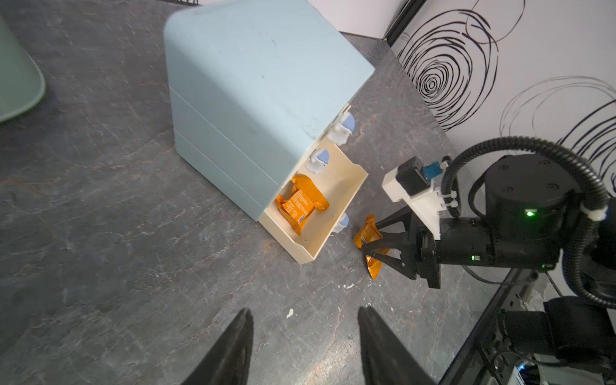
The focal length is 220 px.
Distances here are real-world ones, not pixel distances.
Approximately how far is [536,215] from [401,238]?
128 millimetres

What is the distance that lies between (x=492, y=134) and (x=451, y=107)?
135mm

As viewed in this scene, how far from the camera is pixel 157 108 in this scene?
0.962 ft

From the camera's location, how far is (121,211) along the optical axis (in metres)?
0.23

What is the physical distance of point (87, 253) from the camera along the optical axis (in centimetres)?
20.7

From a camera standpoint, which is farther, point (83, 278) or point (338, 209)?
point (338, 209)

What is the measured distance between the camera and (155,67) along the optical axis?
0.32 meters

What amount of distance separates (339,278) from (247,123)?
0.24 m

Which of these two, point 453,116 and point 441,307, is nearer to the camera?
point 441,307

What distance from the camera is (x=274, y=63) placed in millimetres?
177

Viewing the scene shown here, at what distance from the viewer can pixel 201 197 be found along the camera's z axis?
0.27m

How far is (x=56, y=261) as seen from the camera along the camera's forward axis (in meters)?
0.20

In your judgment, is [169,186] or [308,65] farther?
[169,186]

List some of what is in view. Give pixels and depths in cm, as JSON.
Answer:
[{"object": "desk", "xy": [133, 233], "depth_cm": 22.9}]

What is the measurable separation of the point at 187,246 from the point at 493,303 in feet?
1.87

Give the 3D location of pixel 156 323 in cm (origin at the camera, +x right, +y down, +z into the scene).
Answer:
(-14.5, 11.8, 21.0)

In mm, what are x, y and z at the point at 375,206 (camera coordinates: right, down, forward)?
(131, 21, 402)

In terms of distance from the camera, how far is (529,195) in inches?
7.26
